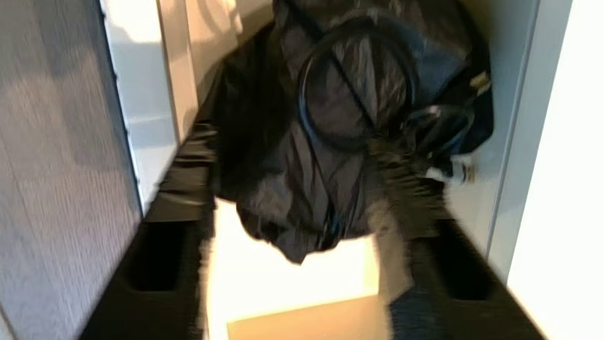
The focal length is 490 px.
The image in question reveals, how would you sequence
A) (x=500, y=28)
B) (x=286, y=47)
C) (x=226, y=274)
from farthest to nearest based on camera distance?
(x=226, y=274)
(x=500, y=28)
(x=286, y=47)

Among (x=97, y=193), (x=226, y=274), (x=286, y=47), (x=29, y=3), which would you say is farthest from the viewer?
(x=97, y=193)

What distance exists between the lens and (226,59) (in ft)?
0.90

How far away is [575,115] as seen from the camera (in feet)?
0.75

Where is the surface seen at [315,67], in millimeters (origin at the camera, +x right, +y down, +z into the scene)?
(5, -48, 230)

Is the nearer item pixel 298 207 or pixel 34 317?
pixel 298 207

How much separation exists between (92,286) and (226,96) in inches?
20.94

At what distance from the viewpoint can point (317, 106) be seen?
0.24 m

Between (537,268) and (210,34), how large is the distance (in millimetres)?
225

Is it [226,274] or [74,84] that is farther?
[74,84]

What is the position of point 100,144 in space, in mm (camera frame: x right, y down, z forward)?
(-255, -33, 588)

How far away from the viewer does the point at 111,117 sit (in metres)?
0.58

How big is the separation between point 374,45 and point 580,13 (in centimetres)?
8.0

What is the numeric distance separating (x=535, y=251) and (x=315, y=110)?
0.448 feet

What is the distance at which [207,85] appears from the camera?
301mm

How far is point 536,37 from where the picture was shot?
0.730ft

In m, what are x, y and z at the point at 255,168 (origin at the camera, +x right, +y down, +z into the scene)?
(-0.025, -0.001, 0.246)

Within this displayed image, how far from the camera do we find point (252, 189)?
9.70 inches

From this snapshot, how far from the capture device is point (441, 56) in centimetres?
23.7

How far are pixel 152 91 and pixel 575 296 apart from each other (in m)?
0.27

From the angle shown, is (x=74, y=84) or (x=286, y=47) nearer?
(x=286, y=47)

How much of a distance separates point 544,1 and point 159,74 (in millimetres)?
163

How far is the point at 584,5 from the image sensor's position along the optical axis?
0.20m
